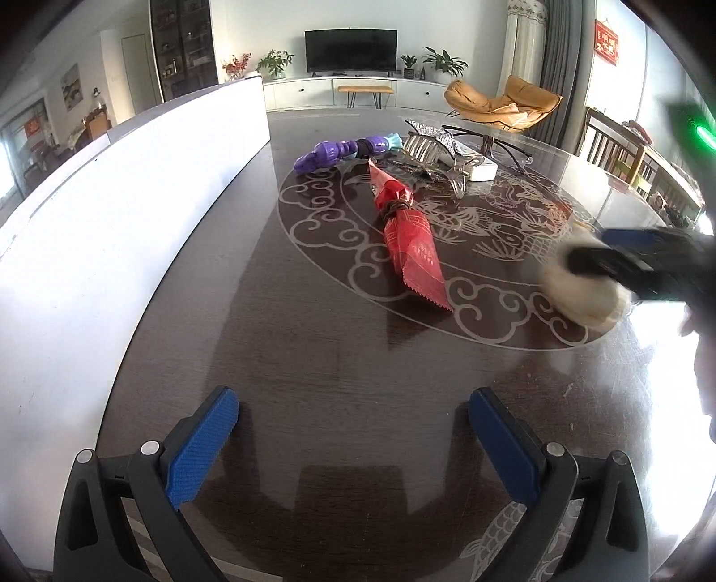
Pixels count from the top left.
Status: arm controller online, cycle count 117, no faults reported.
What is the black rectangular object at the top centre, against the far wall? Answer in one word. Television
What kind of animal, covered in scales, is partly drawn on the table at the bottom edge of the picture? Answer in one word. Fish
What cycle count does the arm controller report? 117 cycles
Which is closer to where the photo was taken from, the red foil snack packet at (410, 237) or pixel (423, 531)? pixel (423, 531)
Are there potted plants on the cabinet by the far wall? Yes, there are potted plants on the cabinet.
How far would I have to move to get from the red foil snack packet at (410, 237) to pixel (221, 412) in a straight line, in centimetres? 12.2
